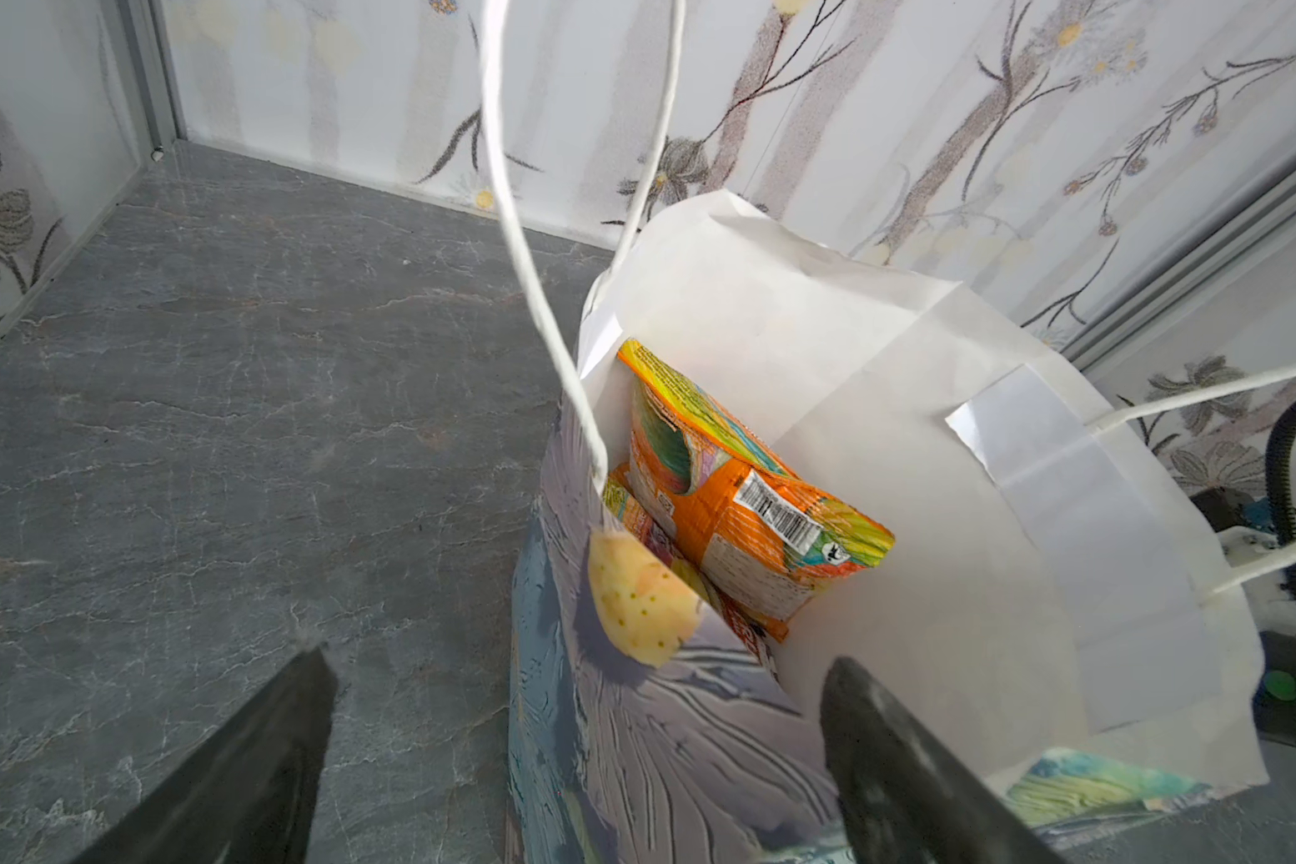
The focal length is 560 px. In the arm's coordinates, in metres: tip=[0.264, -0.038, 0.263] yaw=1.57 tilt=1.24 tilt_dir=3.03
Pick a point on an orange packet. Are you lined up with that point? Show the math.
Orange packet: pixel (737, 507)
Going straight down, the gripper lands at: (409, 841)
Offset right in the picture ≈ 0.108 m
Offset up in the picture ≈ 0.099 m
Picture right, in the arm's axes = (cos(yaw), sin(yaw)) = (cos(1.57), sin(1.57)) = (0.001, 1.000)
Picture up, in the arm's axes = (-sin(yaw), cos(yaw)) = (-1.000, 0.001)
Move = offset right × picture right + offset up × picture up = 0.108 × (0.001, 1.000) + 0.099 × (-1.000, 0.001) = (-0.099, 0.108) m
New position = tip + move = (0.264, -0.038) + (-0.099, 0.108) = (0.165, 0.070) m
Length of the move = √((-0.099)² + 0.108²) = 0.147 m
Lined up (within 0.02 m)? 0.147 ≥ 0.02, so no
